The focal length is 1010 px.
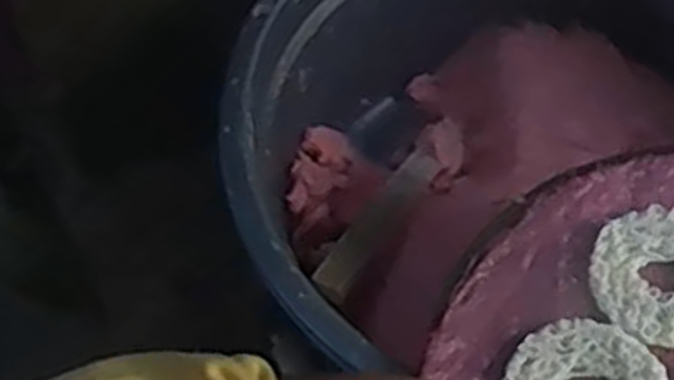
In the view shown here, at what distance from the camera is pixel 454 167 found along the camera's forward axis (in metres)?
0.74

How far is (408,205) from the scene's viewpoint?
674mm

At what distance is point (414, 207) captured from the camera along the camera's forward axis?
0.68 metres

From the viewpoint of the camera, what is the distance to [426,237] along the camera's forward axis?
67.6 cm

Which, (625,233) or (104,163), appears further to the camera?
(104,163)

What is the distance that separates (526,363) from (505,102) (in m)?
0.31

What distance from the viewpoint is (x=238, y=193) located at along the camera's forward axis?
0.55 metres

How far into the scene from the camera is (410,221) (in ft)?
2.19

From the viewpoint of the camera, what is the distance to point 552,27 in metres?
0.76

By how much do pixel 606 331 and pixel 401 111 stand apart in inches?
13.56

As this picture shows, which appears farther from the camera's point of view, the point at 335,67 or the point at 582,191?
the point at 335,67

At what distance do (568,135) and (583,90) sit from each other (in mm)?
38

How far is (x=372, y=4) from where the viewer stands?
0.72 meters

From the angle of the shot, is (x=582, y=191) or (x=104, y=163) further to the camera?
(x=104, y=163)

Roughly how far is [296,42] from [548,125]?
210mm

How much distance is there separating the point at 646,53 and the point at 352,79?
0.23m

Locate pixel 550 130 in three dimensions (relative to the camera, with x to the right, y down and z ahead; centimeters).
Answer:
(16.2, -4.5, 75.3)

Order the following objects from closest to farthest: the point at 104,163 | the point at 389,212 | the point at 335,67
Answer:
1. the point at 389,212
2. the point at 335,67
3. the point at 104,163

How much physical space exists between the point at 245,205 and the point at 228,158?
0.03 m

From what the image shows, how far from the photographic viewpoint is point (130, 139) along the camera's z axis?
0.84 meters

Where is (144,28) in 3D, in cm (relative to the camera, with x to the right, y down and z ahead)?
(-13.6, -11.4, 72.7)

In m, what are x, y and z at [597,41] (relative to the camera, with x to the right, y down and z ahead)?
(0.200, -0.114, 0.756)

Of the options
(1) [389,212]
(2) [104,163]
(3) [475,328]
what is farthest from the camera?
(2) [104,163]
